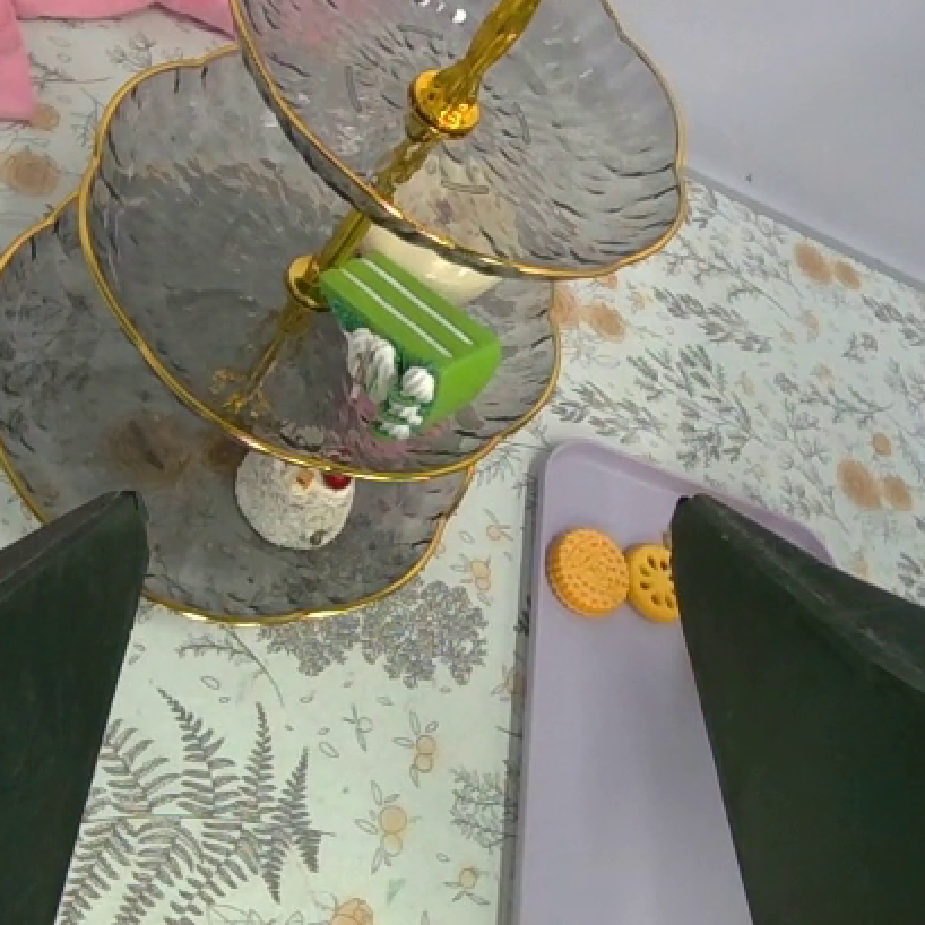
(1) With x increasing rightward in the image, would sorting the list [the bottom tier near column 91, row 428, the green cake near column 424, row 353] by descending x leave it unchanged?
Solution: No
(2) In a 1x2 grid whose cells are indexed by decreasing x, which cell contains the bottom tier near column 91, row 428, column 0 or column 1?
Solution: Column 1
